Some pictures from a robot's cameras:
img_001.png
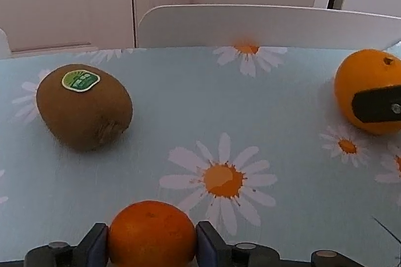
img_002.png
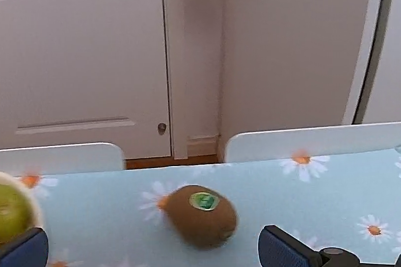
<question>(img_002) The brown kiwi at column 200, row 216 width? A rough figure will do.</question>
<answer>0.05 m</answer>
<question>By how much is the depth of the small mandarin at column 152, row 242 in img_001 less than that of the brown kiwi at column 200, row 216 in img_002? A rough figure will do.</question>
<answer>0.15 m</answer>
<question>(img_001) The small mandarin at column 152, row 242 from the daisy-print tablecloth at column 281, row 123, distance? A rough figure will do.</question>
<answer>0.14 m</answer>
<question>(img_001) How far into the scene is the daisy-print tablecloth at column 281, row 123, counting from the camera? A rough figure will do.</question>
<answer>0.23 m</answer>
